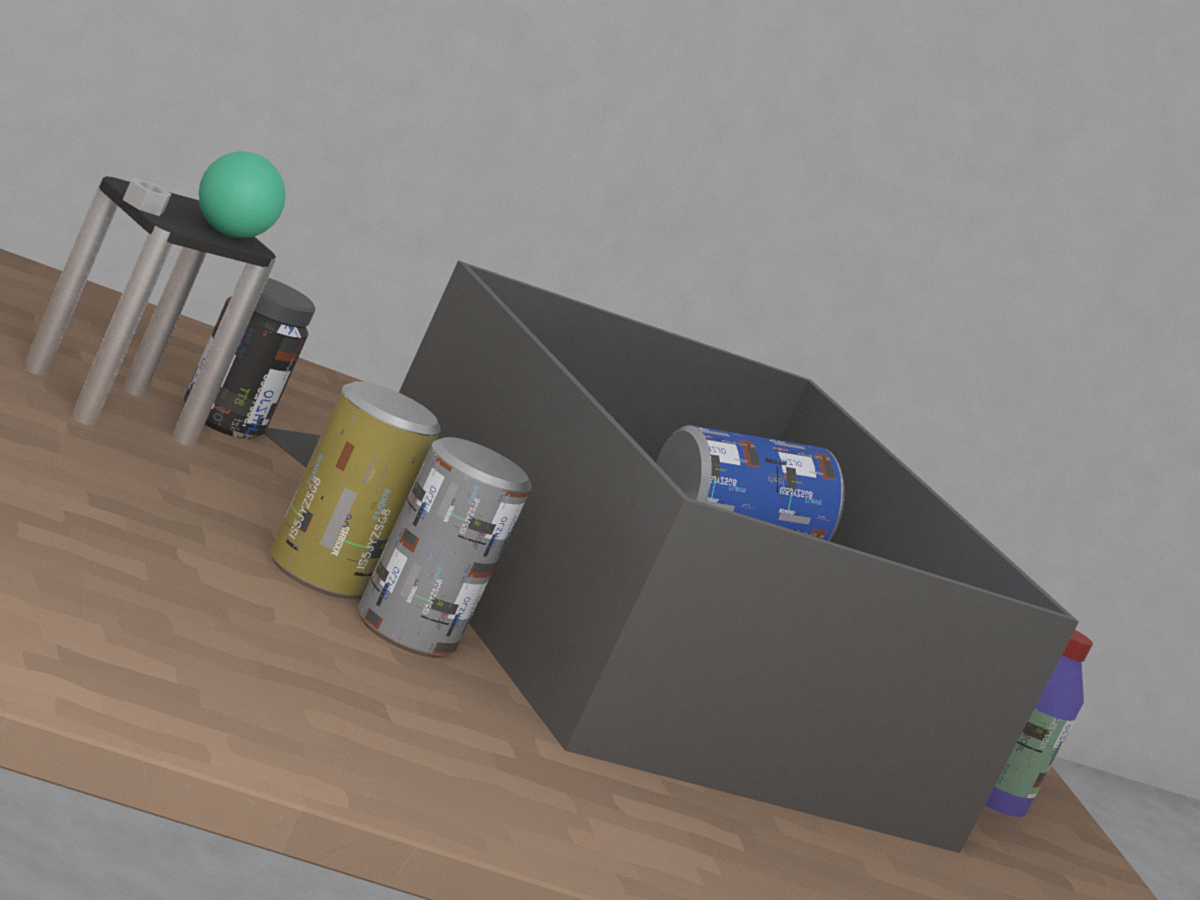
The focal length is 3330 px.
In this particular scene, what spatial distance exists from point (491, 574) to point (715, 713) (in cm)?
19.2

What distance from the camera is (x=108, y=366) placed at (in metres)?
2.151

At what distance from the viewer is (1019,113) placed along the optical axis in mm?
5079

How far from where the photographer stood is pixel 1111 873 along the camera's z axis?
7.305 ft

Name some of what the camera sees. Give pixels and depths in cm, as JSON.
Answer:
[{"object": "can", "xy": [758, 478], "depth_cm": 217.9}]

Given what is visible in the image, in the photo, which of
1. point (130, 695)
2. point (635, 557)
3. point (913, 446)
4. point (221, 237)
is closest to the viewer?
point (130, 695)

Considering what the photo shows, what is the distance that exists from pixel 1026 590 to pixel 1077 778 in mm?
3449

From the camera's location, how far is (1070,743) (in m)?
5.576

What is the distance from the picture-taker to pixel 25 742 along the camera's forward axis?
167.7 cm

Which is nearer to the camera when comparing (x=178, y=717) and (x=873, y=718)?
(x=178, y=717)

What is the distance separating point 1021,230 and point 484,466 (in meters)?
3.253

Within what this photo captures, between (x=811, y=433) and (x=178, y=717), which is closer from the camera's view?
(x=178, y=717)

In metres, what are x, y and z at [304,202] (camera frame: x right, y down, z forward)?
(-0.422, -0.353, 4.756)

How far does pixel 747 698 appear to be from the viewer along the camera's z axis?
2013 mm

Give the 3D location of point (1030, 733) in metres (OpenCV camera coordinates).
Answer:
(0.288, 0.190, 2.230)

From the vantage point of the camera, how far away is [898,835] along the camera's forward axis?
2.100m

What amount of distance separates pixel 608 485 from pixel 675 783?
184mm

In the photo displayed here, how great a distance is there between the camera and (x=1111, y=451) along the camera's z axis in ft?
17.633
